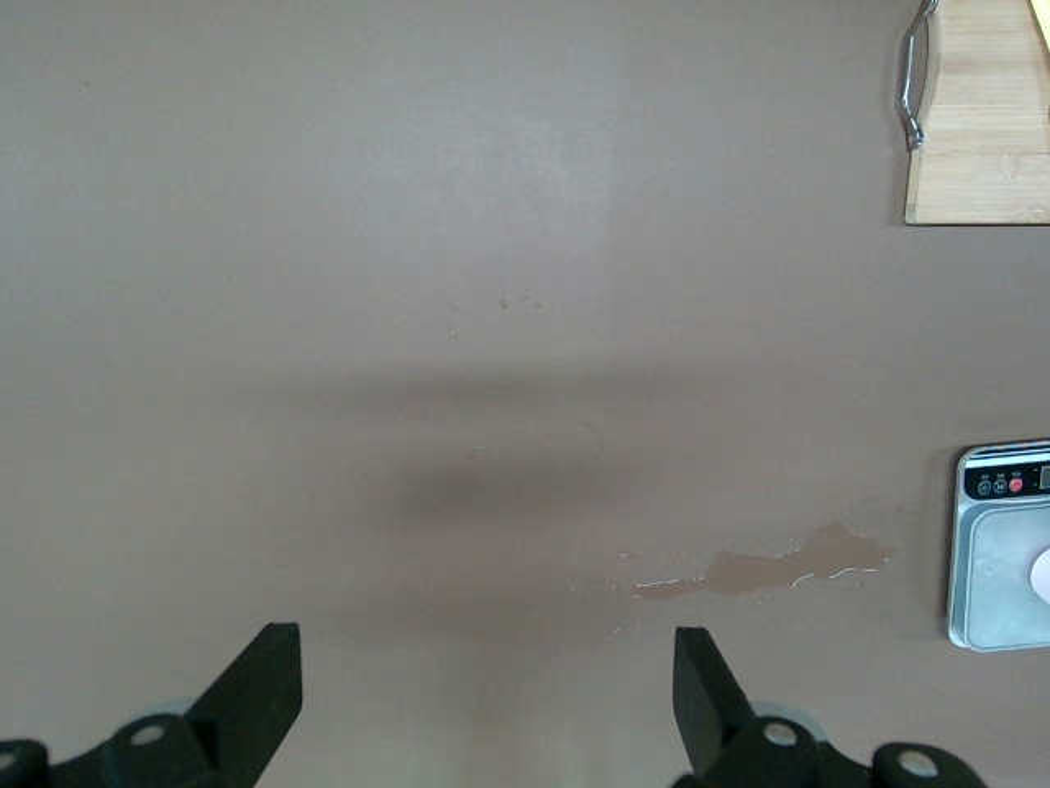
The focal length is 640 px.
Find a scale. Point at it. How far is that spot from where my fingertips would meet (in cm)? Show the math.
Where the fingertips would meet: pixel (490, 641), depth ≈ 16.4 cm
Scale: pixel (1001, 554), depth ≈ 57.3 cm
Ahead = object depth − fingertip depth = 57.3 − 16.4 = 40.9 cm
Right of the fingertips ≈ 43.9 cm
Down from the fingertips ≈ 7.7 cm
Distance = √(ahead² + right² + down²) = √(40.9² + 43.9² + 7.7²) = 60.5 cm
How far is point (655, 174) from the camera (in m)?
0.52
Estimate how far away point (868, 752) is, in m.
0.66
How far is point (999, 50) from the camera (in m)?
0.50
